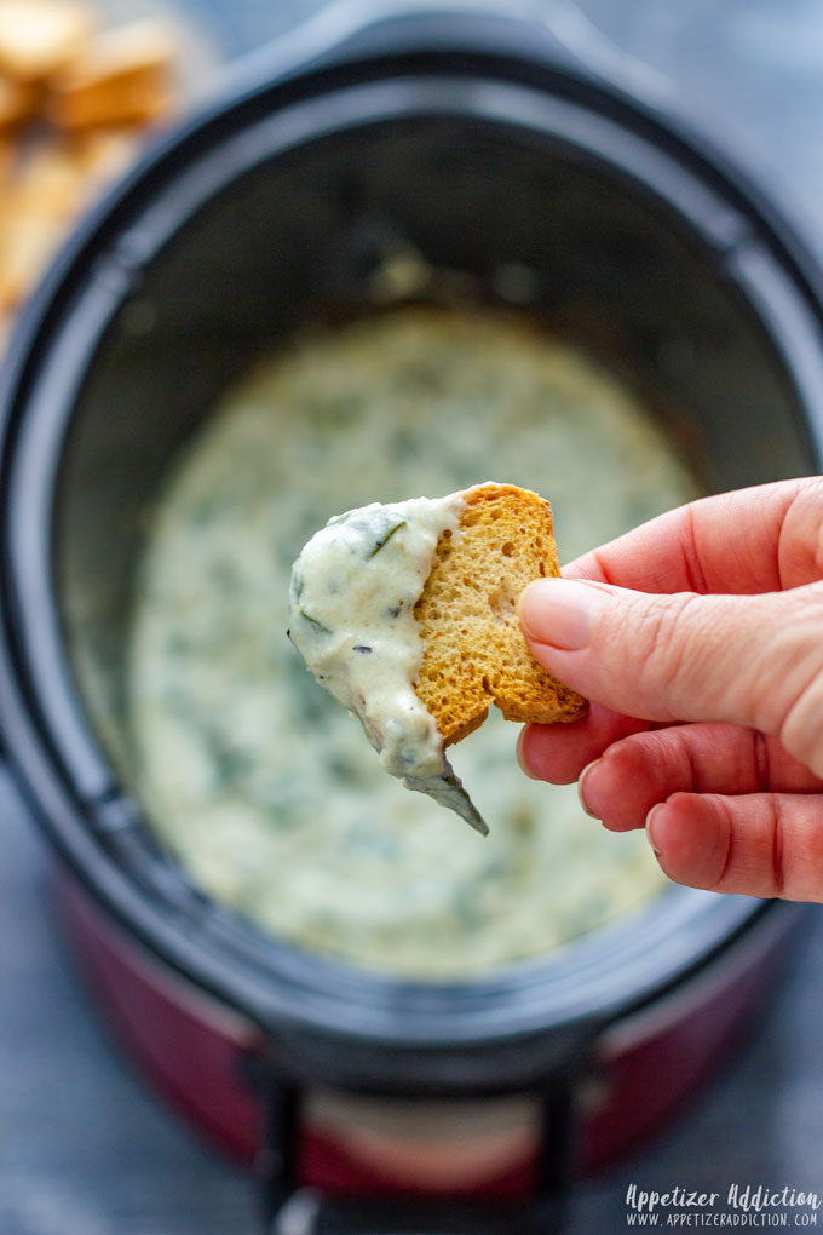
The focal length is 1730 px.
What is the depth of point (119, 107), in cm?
57.6
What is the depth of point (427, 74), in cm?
47.9
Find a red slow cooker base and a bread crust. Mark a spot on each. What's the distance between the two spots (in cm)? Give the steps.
Red slow cooker base: at (232, 1112), depth ≈ 49.2 cm
Bread crust: at (489, 616), depth ≈ 33.5 cm
Difference in the image plane ≈ 15.5 cm
Depth difference = 49.2 - 33.5 = 15.7 cm
Distance = √(difference in the image plane² + depth difference²) = √(15.5² + 15.7²) = 22.1 cm
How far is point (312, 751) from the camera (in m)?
0.529
